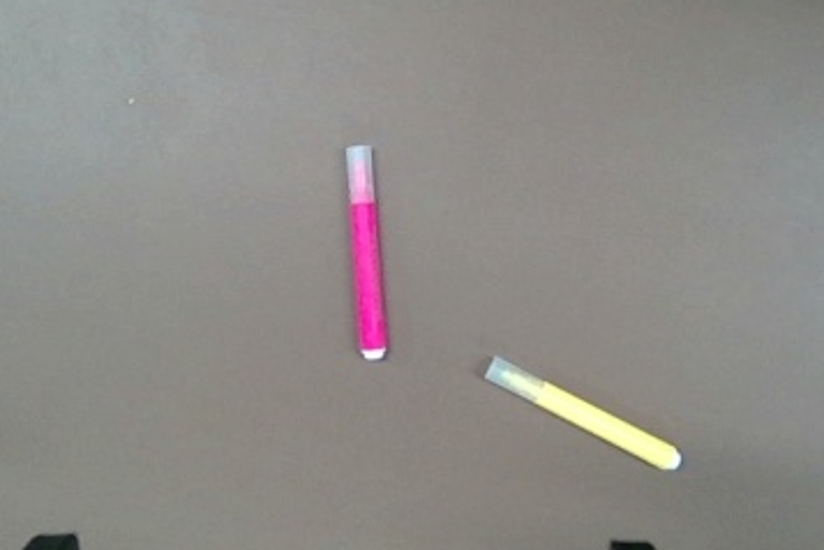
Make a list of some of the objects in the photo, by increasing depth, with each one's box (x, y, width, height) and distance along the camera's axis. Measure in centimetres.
- pink marker: [346, 146, 42, 215], 55.6 cm
- yellow marker: [485, 356, 196, 115], 55.8 cm

